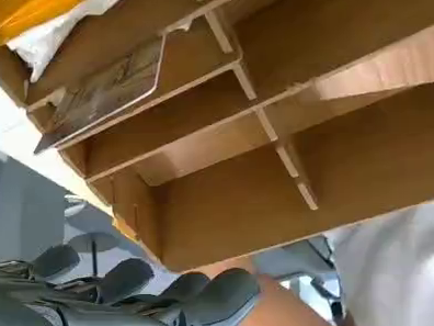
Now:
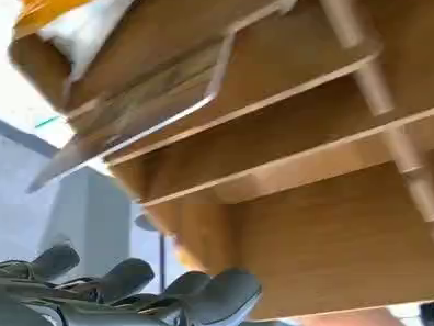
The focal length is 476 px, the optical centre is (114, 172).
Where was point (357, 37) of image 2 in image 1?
[232, 47]
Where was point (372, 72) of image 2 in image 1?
[240, 70]
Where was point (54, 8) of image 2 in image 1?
[19, 26]
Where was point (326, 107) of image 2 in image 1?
[216, 96]
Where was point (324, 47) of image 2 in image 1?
[211, 53]
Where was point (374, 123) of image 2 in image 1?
[247, 105]
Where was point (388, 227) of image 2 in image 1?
[270, 190]
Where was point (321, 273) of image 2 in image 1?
[225, 229]
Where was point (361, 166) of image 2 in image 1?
[249, 147]
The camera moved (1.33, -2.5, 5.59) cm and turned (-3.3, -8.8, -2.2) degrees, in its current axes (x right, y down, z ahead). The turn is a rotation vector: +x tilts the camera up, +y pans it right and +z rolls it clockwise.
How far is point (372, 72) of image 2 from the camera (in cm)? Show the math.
Match in image 1: (240, 70)
Lens distortion: small
Without the rotation = (240, 70) rotated by (3.3, 8.8, 2.2) degrees = (329, 41)
Parallax in x = 329 − 372 = -43 px
Pixels from centre = 329 − 114 = 215 px
Depth = (focal length × move right − pixels from centre × move ahead) ÷ parallax = (476 × 1.33 − 215 × 5.59) ÷ (-43) = (633.08 − 1201.85) ÷ (-43) = -568.77 ÷ (-43) = 13.2 cm
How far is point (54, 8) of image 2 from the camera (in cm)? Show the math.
Match in image 1: (19, 26)
Lens distortion: small
Without the rotation = (19, 26) rotated by (3.3, 8.8, 2.2) degrees = (98, -4)
Parallax in x = 98 − 54 = 44 px
Pixels from centre = 98 − 114 = -16 px
Depth = (focal length × move right − pixels from centre × move ahead) ÷ parallax = (476 × 1.33 − (-16) × 5.59) ÷ 44 = (633.08 − (-89.44)) ÷ 44 = 722.52 ÷ 44 = 16.4 cm
